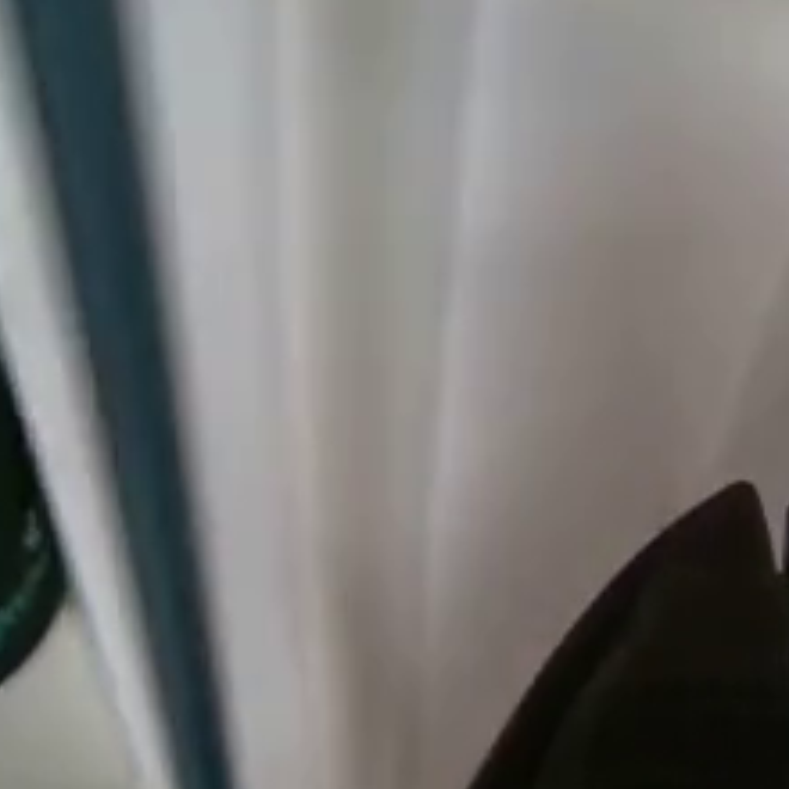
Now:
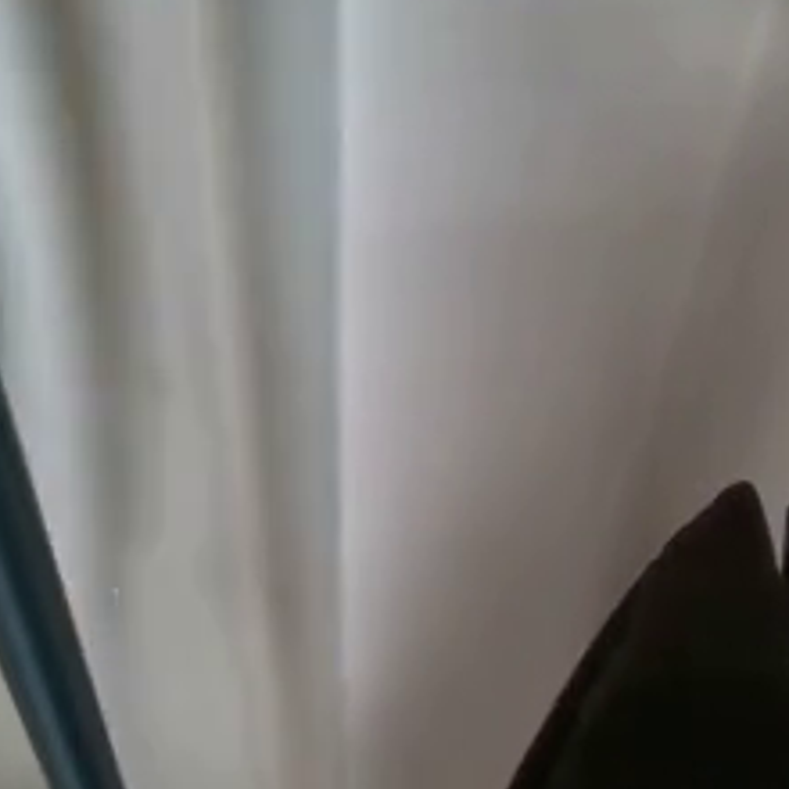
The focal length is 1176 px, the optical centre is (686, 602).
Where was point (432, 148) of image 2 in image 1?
[540, 174]
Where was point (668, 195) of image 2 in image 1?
[757, 221]
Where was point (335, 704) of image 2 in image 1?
[403, 710]
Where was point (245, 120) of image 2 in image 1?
[352, 143]
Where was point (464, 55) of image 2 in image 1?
[578, 86]
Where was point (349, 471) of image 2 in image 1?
[437, 482]
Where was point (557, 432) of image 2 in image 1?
[634, 447]
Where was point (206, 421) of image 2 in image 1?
[287, 431]
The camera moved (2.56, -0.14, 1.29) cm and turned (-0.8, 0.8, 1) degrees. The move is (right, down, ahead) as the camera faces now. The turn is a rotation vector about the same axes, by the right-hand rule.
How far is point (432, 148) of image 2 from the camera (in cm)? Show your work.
In image 1: (540, 174)
Lens distortion: small
Corrected for the turn = (540, 174) rotated by (0.8, -0.8, -1) degrees = (515, 157)
Shift in x = 515 − 432 = 83 px
Pixels from centre = 515 − 686 = -171 px
Depth = (focal length × move right − pixels from centre × move ahead) ÷ shift = (1176 × 2.56 − (-171) × 1.29) ÷ 83 = (3010.56 − (-220.59)) ÷ 83 = 3231.15 ÷ 83 = 38.9 cm
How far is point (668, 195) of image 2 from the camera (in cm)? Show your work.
In image 1: (757, 221)
Lens distortion: small
Corrected for the turn = (757, 221) rotated by (0.8, -0.8, -1) degrees = (734, 202)
Shift in x = 734 − 668 = 66 px
Pixels from centre = 734 − 686 = 48 px
Depth = (focal length × move right − pixels from centre × move ahead) ÷ shift = (1176 × 2.56 − 48 × 1.29) ÷ 66 = (3010.56 − 61.92) ÷ 66 = 2948.64 ÷ 66 = 44.7 cm
